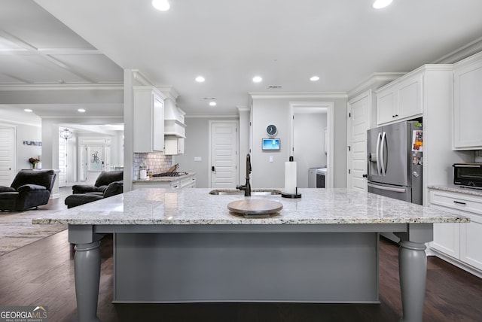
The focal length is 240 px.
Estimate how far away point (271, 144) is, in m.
4.879
